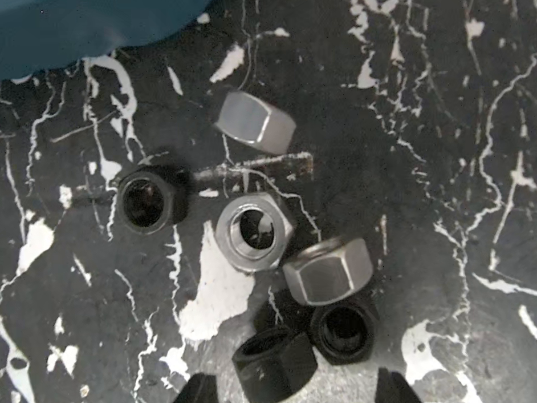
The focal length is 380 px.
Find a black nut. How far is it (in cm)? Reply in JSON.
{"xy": [273, 358], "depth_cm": 11.2}
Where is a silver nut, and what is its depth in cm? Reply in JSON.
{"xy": [258, 124], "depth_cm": 11.0}
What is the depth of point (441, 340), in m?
0.13
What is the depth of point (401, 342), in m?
0.13
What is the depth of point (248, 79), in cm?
13.4
